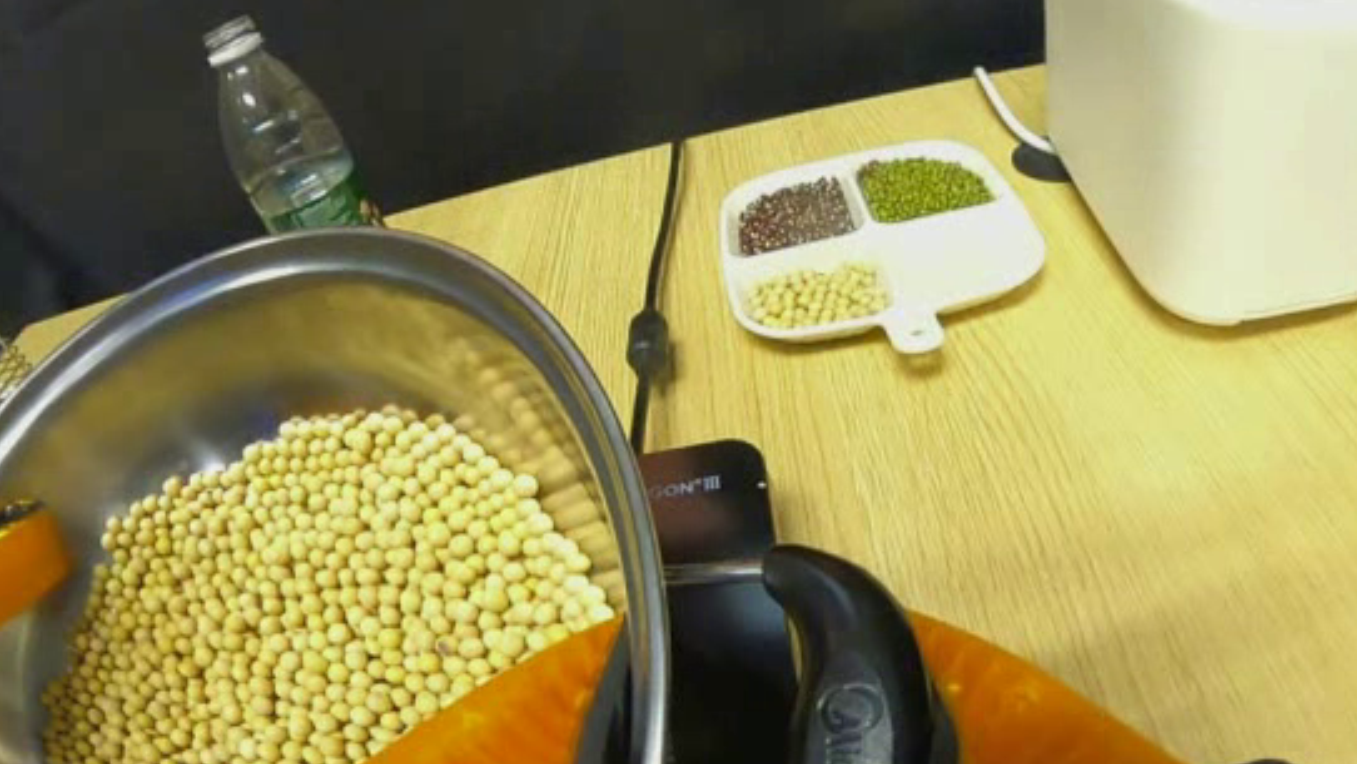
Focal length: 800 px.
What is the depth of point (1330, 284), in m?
0.263
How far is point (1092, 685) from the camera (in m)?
0.188
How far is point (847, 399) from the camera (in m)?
0.319
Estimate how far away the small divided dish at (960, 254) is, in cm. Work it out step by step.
Real size ≈ 15.3 cm
Edges: (723, 282), (1036, 226)
Size in the image = √((1036 − 723)² + (282 − 226)²) = 318 px
Depth = focal length × real size ÷ size in the image = 800 × 15.3 ÷ 318 = 38.5 cm
